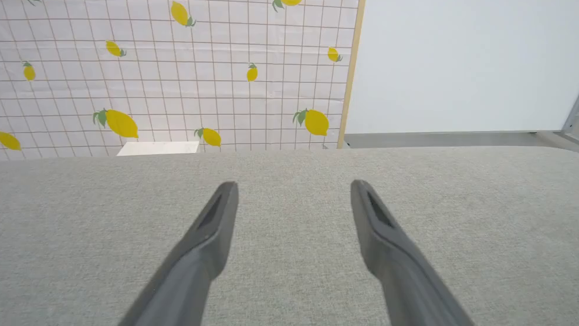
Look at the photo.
(1) Estimate the true distance between the surface at (576,274) and the surface at (131,268). Give it in centimeters. Round it. Number only.
Solution: 37
(2) Is there a lemon-patterned screen in view?
Solution: yes
